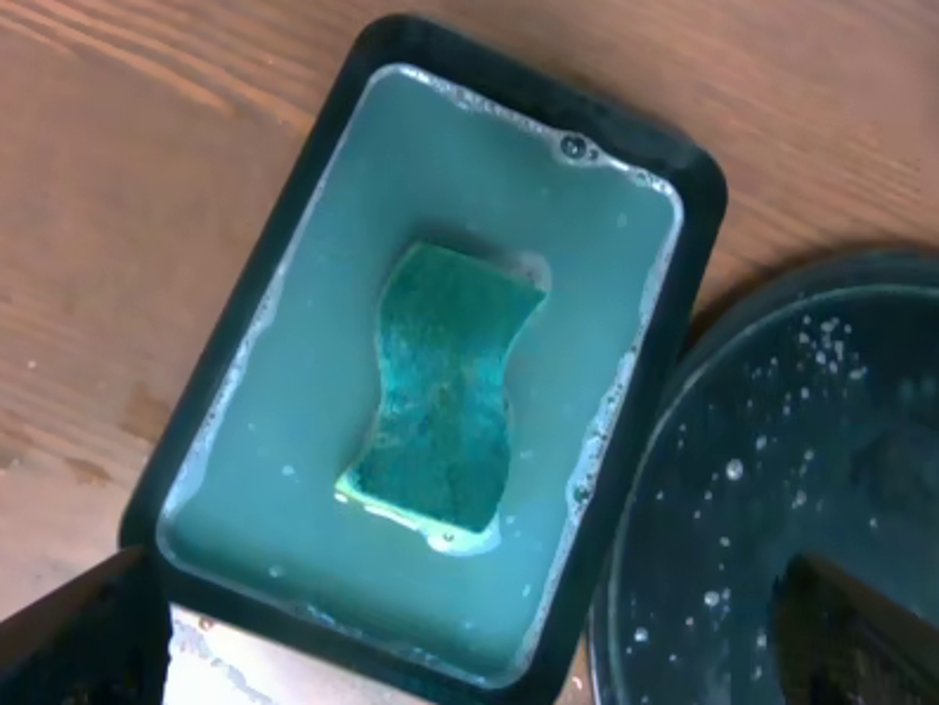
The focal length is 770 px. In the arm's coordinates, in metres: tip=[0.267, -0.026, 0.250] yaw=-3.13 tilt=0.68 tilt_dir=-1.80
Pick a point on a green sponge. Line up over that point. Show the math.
Green sponge: at (426, 476)
Going straight down, the gripper lands at: (360, 509)
Error right in the picture ~ 0.027 m
Error up in the picture ~ 0.015 m
Picture right, in the arm's axes = (cos(yaw), sin(yaw)) = (cos(-3.13), sin(-3.13)) = (-1.000, -0.012)
Picture up, in the arm's axes = (-sin(yaw), cos(yaw)) = (0.012, -1.000)
Move = error right * picture right + error up * picture up = 0.027 * (-1.000, -0.012) + 0.015 * (0.012, -1.000) = (-0.027, -0.015) m
New position = tip + move = (0.267, -0.026) + (-0.027, -0.015) = (0.240, -0.041) m
Length of the move = sqrt((-0.027)**2 + (-0.015)**2) = 0.031 m
Lined up to begin with (within 0.02 m)? 0.031 >= 0.02, so no
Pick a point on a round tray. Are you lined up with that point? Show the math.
Round tray: at (921, 429)
Going straight down, the gripper lands at: (360, 509)
Error right in the picture ~ 0.287 m
Error up in the picture ~ 0.041 m
Picture right, in the arm's axes = (cos(yaw), sin(yaw)) = (cos(-3.13), sin(-3.13)) = (-1.000, -0.012)
Picture up, in the arm's axes = (-sin(yaw), cos(yaw)) = (0.012, -1.000)
Move = error right * picture right + error up * picture up = 0.287 * (-1.000, -0.012) + 0.041 * (0.012, -1.000) = (-0.287, -0.044) m
New position = tip + move = (0.267, -0.026) + (-0.287, -0.044) = (-0.020, -0.070) m
Length of the move = sqrt((-0.287)**2 + (-0.044)**2) = 0.290 m
Lined up (within 0.02 m)? 0.290 >= 0.02, so no
